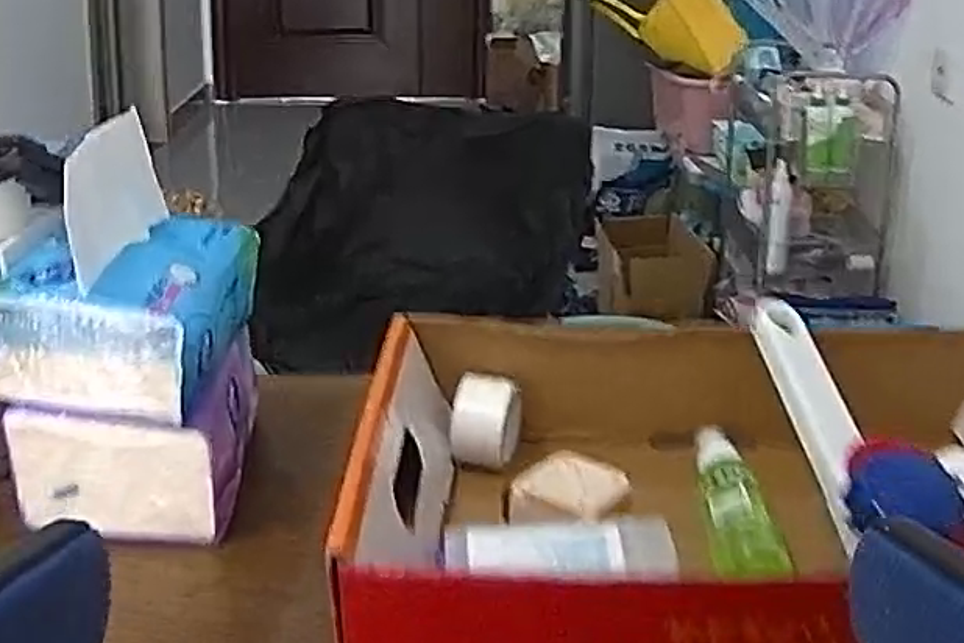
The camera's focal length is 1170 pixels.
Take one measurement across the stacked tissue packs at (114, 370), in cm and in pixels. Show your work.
True size: about 20.1 cm
Edges: (113, 538), (117, 118)
Size in pixels = sqrt((117 - 113)^2 + (538 - 118)^2) = 420 px
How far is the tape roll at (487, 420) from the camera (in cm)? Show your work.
True size: about 4.9 cm
Edges: (485, 373), (485, 470)
Size in pixels = 470 - 373 = 97 px
Distance = focal length * true size / size in pixels = 1170 * 4.9 / 97 = 59.1 cm
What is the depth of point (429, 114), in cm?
187.2
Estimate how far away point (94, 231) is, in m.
0.501
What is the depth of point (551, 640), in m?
0.398
